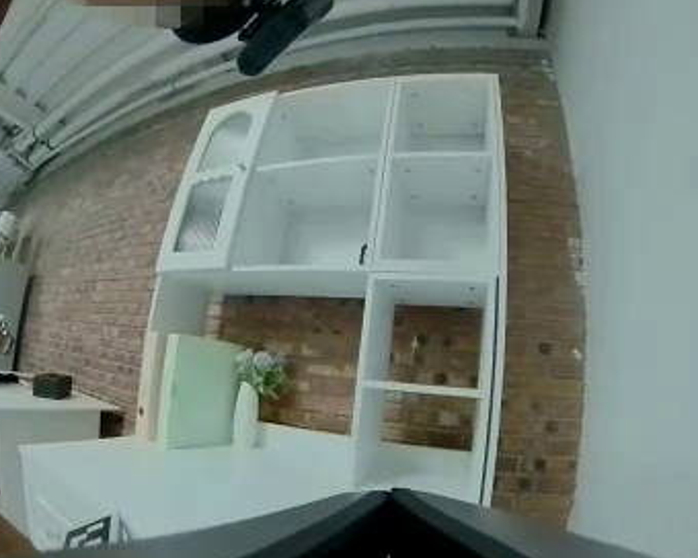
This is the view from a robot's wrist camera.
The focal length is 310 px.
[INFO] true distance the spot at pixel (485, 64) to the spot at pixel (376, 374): 56 inches.
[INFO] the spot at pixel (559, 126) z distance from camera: 40 inches.
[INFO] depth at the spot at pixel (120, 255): 62 inches.
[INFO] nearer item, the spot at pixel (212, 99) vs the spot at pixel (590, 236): The spot at pixel (590, 236).
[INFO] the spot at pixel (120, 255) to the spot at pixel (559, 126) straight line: 84 inches.
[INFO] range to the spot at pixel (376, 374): 29 inches.
